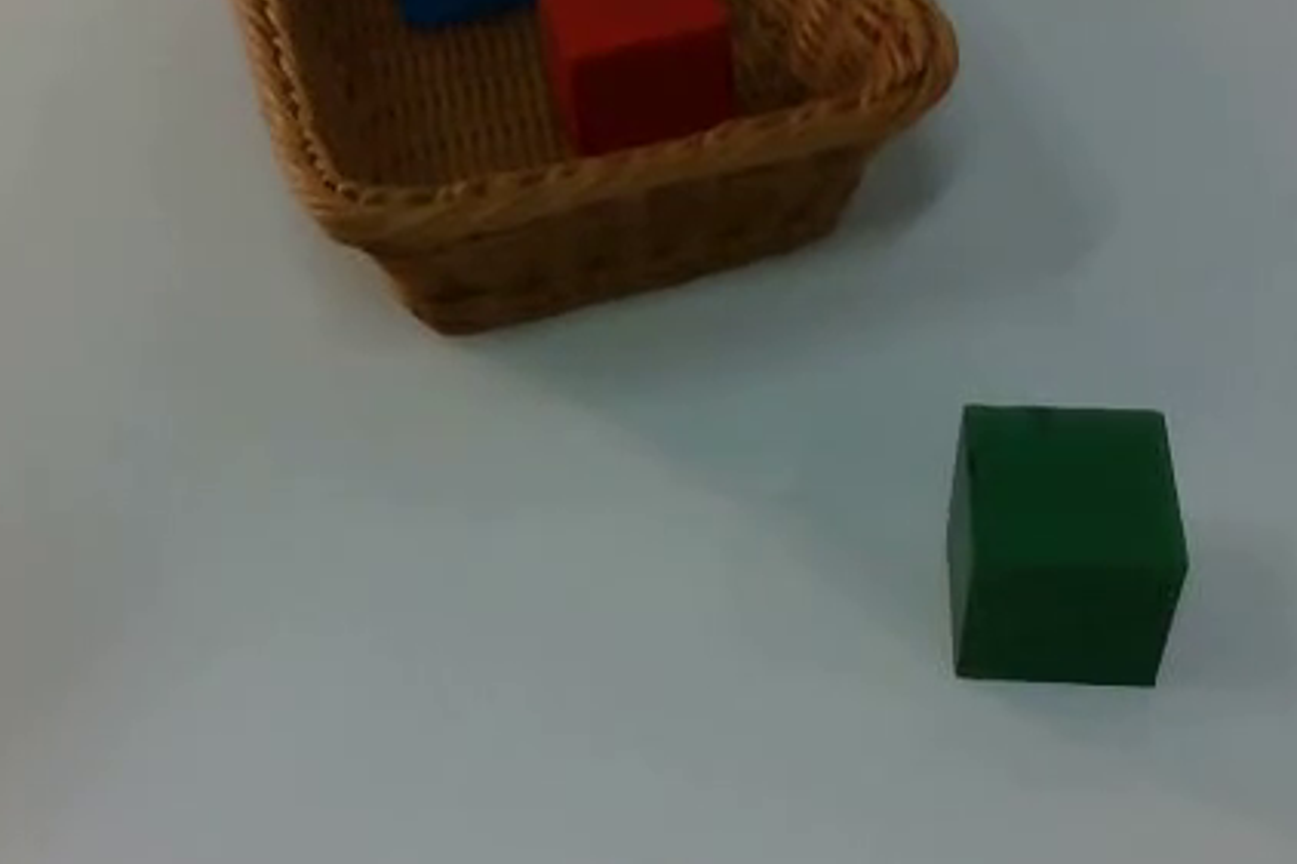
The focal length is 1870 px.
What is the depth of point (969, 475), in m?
0.451
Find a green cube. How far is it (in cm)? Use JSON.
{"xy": [1064, 539], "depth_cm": 43.5}
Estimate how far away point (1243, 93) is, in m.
0.613
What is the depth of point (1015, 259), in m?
0.568
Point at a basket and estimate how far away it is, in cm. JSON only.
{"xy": [597, 222], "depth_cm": 52.7}
